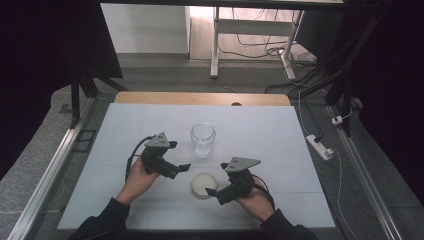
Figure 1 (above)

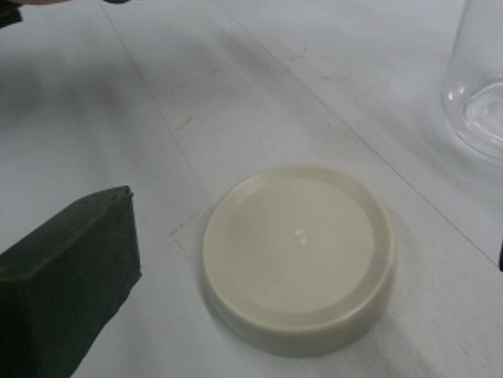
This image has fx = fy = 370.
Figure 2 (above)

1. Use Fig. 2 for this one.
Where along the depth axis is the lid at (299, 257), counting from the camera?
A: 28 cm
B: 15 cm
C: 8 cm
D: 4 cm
B
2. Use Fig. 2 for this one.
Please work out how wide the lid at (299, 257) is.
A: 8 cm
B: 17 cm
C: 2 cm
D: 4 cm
A
